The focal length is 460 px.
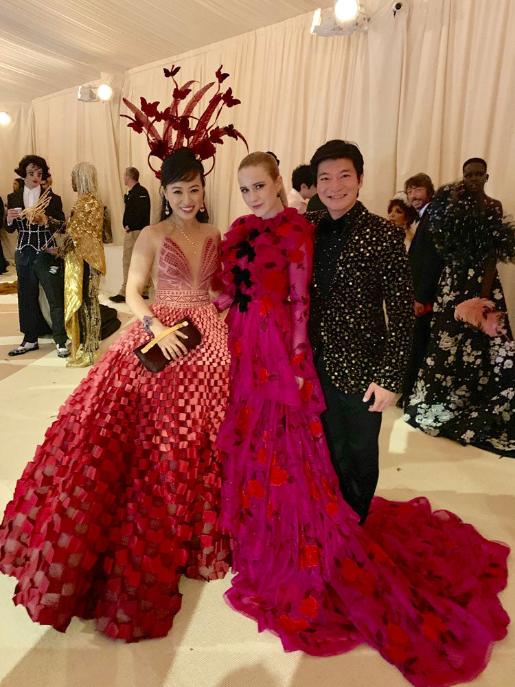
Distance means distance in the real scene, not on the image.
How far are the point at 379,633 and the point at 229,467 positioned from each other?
2.37 feet

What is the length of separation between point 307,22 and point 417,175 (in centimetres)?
247

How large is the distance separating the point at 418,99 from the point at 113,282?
4766mm

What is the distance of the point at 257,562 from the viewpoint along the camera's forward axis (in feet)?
5.48

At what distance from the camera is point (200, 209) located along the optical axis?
1.90 m

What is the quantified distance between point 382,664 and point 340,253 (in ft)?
4.16

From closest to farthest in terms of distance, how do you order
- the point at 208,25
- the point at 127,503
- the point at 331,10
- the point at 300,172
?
the point at 127,503
the point at 300,172
the point at 331,10
the point at 208,25

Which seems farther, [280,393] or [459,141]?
[459,141]

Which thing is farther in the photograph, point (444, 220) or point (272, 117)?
point (272, 117)

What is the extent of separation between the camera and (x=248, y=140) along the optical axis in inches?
208

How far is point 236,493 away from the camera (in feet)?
5.59

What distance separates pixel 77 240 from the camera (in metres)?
3.75

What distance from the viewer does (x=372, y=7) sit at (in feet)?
12.8

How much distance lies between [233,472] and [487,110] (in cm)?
323

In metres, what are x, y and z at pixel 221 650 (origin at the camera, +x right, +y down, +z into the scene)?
(-0.11, 0.96, 1.46)

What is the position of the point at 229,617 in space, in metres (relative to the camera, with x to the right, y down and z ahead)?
(-0.10, 0.93, 1.57)

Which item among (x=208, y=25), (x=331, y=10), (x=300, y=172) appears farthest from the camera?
(x=208, y=25)

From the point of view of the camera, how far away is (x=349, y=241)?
142 cm

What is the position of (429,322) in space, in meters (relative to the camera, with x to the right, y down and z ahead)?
(1.15, -0.14, 3.09)

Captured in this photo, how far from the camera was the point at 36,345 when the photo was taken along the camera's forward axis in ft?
14.6

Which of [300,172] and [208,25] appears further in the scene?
[208,25]

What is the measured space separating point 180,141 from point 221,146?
4215 millimetres

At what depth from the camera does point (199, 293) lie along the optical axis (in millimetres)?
1938
